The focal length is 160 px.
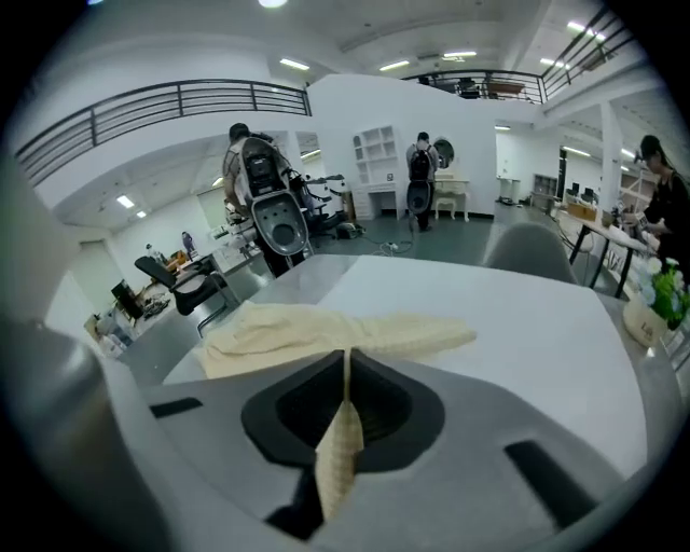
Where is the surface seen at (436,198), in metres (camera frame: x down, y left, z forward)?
(-1.407, -1.760, 2.809)

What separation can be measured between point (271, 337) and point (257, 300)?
19.9 centimetres

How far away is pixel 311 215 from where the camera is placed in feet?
8.70

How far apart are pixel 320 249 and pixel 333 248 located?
22.3 cm

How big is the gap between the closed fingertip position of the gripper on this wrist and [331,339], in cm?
17.9

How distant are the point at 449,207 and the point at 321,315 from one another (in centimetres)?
349.2

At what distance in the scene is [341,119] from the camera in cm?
299.3

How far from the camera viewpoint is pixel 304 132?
11.018 feet

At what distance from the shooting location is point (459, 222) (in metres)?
2.65

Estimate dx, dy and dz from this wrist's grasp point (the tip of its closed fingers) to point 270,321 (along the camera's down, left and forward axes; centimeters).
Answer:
(4.9, 14.5, 19.3)

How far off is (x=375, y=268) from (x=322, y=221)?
2557 millimetres

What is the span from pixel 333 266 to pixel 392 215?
3.55m

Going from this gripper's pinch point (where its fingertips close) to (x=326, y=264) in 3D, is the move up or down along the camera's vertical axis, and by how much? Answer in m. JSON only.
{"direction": "up", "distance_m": 0.072}

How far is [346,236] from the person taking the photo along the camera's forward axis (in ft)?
9.19

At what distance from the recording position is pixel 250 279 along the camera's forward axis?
2247mm

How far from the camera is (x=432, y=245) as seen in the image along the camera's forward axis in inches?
83.32

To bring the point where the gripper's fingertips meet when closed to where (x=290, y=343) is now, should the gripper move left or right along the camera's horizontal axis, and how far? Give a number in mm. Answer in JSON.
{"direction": "left", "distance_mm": 93}

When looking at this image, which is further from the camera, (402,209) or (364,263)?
(402,209)

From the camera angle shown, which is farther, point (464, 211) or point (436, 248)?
point (464, 211)

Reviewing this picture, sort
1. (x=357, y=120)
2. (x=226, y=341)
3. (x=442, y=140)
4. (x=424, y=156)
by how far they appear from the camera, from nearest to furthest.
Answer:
(x=226, y=341) → (x=424, y=156) → (x=442, y=140) → (x=357, y=120)

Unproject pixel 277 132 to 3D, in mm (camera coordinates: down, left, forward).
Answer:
(-3175, 1573, 2894)

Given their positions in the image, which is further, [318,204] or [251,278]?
[318,204]

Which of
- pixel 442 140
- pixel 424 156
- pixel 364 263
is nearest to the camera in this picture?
pixel 364 263

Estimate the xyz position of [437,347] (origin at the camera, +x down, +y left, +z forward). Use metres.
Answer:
(0.120, -0.141, 0.219)

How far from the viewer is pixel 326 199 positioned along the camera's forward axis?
336.0cm

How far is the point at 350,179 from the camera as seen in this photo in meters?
3.70

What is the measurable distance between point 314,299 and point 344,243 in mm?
2361
